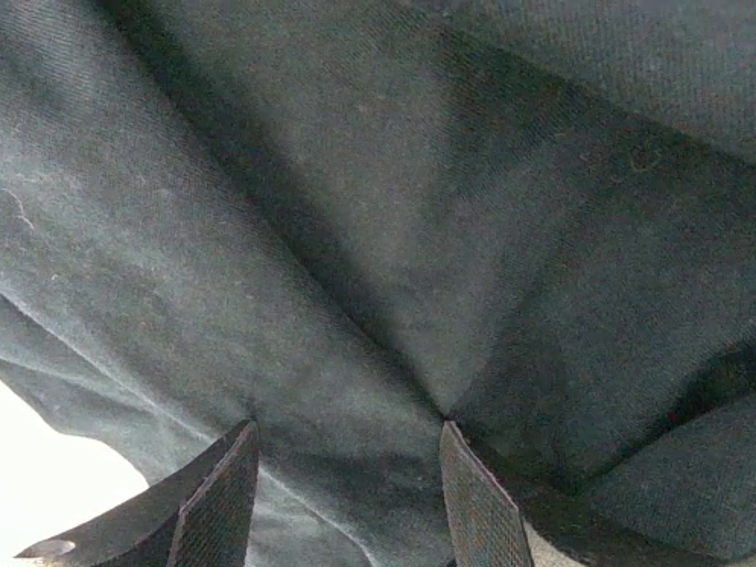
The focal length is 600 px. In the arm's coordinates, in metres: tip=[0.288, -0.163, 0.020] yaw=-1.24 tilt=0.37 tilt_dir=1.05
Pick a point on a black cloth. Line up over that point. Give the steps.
Black cloth: at (350, 224)
Going straight down, the gripper lands at: (350, 432)
Offset right in the picture ≈ 0.000 m
Offset up in the picture ≈ 0.055 m
Picture right, in the arm's axes = (cos(yaw), sin(yaw)) = (cos(-1.24), sin(-1.24)) = (0.325, -0.946)
Picture up, in the arm's axes = (-sin(yaw), cos(yaw)) = (0.946, 0.325)
Move = offset right * picture right + offset up * picture up = 0.000 * (0.325, -0.946) + 0.055 * (0.946, 0.325) = (0.052, 0.018) m
Goal = tip + move = (0.288, -0.163) + (0.052, 0.018) = (0.340, -0.145) m
Distance to move = sqrt(0.052^2 + 0.018^2) = 0.055 m
Lined up before moving (within 0.02 m)? 0.055 >= 0.02, so no
